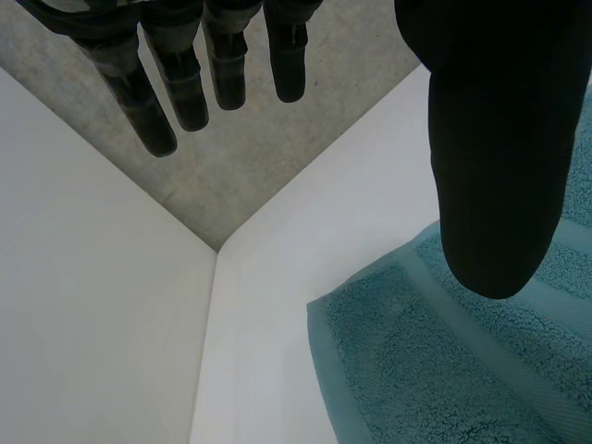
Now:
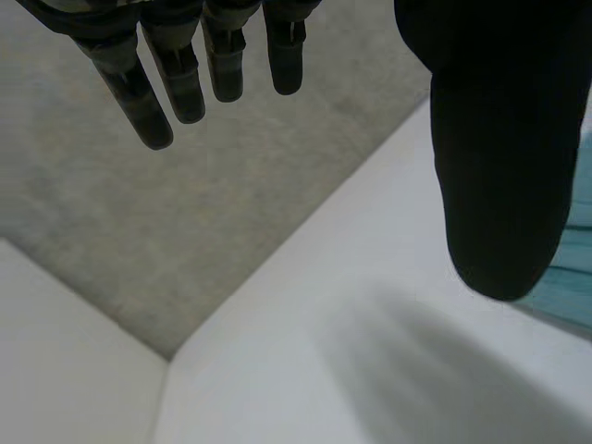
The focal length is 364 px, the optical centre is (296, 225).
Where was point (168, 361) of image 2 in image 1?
[216, 251]
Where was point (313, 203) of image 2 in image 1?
[372, 97]
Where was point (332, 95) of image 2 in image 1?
out of view
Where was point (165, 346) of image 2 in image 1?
[212, 237]
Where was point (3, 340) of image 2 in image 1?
[69, 207]
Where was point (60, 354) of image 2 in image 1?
[120, 228]
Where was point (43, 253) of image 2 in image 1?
[94, 135]
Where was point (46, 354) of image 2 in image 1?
[108, 226]
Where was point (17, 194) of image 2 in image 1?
[65, 69]
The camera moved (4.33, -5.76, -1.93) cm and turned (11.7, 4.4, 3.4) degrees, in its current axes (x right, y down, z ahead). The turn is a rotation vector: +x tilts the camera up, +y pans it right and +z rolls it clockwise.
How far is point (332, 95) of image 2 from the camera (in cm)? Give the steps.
Match in image 1: out of view, so can't triangulate
Depth ≈ 68.5 cm
